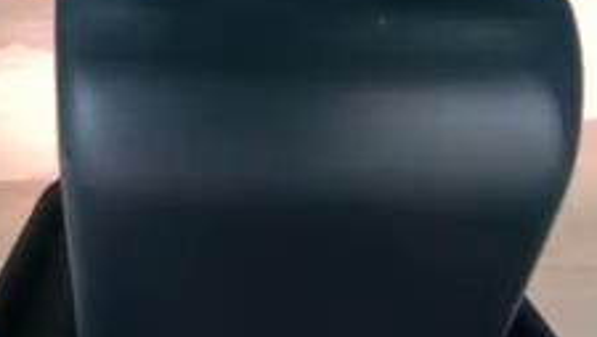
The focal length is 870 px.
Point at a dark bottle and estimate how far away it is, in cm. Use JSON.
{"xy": [319, 49], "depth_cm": 5.5}
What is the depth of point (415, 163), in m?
0.06
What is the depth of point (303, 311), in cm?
6.6
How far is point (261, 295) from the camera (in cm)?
6.5
